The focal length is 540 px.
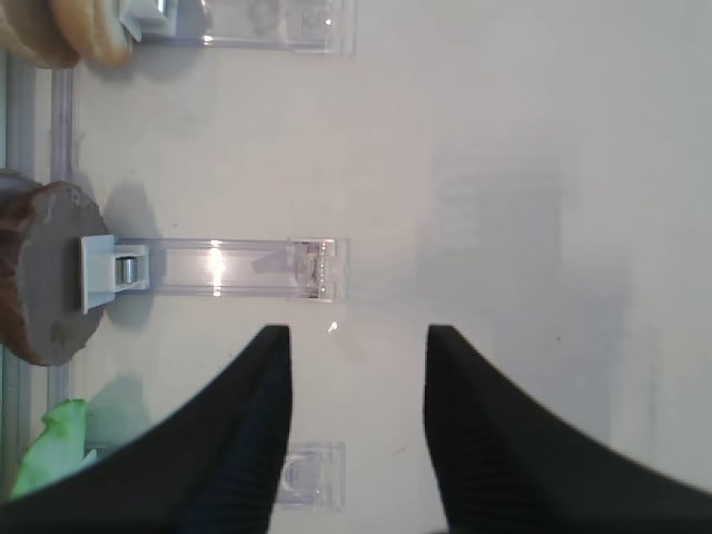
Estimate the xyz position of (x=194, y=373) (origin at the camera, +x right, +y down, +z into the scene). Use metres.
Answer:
(-0.100, 0.074, 0.328)

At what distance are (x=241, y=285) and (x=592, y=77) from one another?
243 mm

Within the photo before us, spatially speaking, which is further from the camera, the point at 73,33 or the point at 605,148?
the point at 605,148

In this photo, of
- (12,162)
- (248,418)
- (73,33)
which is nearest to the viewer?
(248,418)

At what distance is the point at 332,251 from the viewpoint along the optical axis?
0.33 m

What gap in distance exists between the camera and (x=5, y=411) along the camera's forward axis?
0.33 metres

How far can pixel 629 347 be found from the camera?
0.33 metres

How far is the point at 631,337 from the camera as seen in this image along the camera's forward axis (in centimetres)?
33.1

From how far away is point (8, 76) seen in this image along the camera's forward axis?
31.7 cm

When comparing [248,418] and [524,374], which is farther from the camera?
[524,374]

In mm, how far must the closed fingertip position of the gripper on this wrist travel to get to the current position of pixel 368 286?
206

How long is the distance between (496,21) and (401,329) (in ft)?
0.63

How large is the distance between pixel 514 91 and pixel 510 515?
299 millimetres

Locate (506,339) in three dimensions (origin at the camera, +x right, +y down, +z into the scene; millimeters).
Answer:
(89, 55, 330)

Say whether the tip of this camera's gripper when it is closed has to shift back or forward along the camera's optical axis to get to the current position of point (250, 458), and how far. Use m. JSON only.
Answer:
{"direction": "back", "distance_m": 0.039}

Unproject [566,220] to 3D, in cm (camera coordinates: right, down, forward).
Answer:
(12.5, -1.7, 32.8)

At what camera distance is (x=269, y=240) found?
1.069 feet

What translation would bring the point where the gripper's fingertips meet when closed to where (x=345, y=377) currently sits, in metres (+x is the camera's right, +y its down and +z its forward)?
(-0.008, 0.053, 0.208)

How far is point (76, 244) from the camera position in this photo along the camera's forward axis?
0.910 ft

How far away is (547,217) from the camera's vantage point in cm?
32.8

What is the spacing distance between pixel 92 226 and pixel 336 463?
196 millimetres

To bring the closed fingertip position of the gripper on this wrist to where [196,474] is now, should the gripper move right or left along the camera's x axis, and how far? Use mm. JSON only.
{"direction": "left", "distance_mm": 19}

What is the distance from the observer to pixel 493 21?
32.3cm

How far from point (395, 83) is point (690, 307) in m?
0.22

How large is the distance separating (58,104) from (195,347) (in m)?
0.17

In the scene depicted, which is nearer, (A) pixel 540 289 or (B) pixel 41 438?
(B) pixel 41 438

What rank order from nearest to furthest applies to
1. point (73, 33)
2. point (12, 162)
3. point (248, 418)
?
point (248, 418) → point (73, 33) → point (12, 162)
